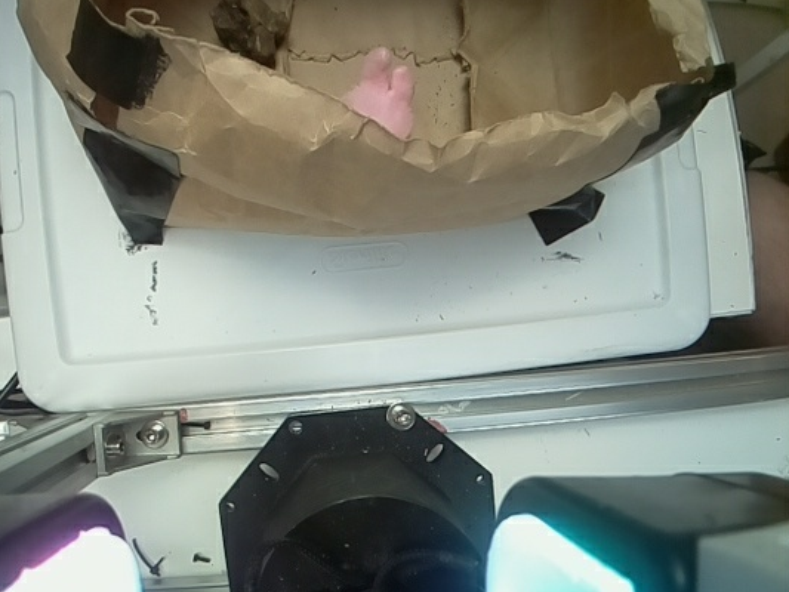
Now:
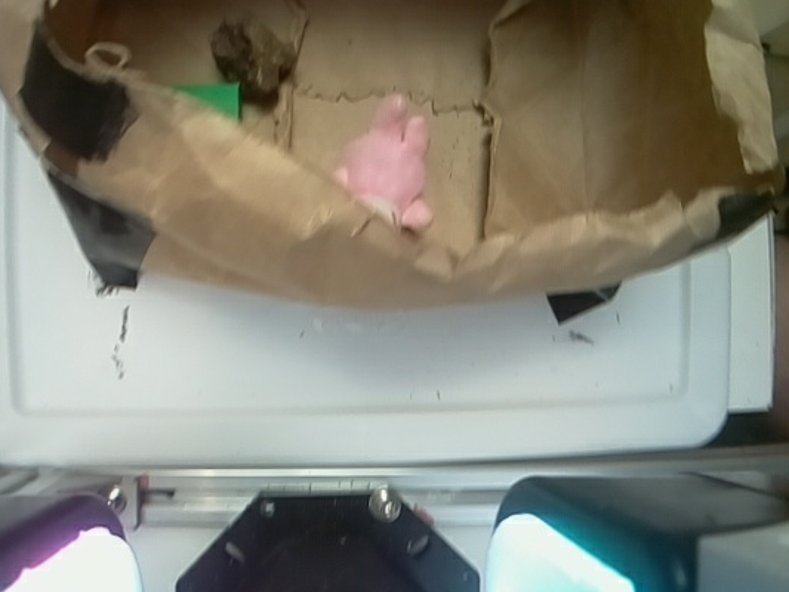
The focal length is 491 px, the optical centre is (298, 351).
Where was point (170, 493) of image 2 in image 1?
[207, 425]
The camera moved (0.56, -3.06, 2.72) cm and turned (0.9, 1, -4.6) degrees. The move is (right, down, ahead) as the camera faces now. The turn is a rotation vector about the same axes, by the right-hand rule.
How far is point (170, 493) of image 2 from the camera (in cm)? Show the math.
In image 1: (207, 425)
Lens distortion: small
Without the rotation = (207, 425) rotated by (-0.9, -1, 4.6) degrees = (192, 425)
Parallax in y = 425 − 493 = -68 px
Pixels from centre = 425 − 351 = 74 px
Depth = (focal length × move down − pixels from centre × move ahead) ÷ parallax = (491 × (-3.06) − 74 × 2.72) ÷ (-68) = (-1502.46 − 201.28) ÷ (-68) = -1703.74 ÷ (-68) = 25.1 cm
